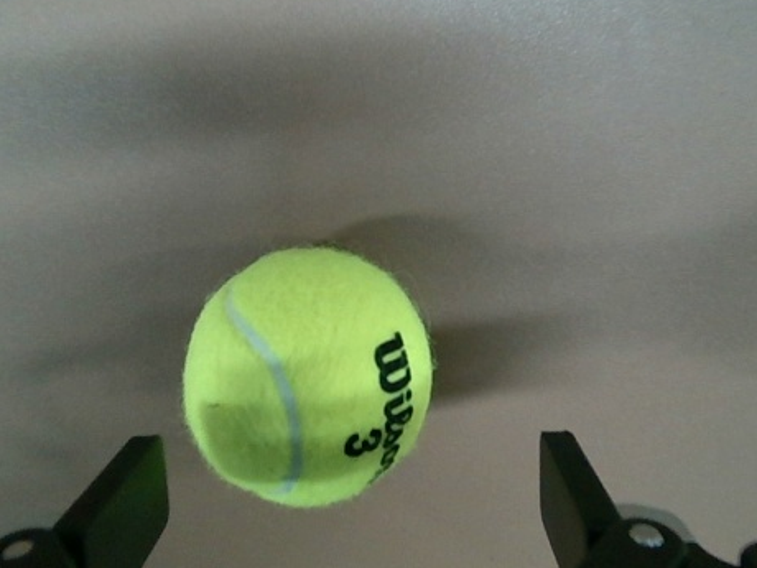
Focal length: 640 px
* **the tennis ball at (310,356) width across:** 6.2 centimeters
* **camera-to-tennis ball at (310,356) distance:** 14.6 centimeters
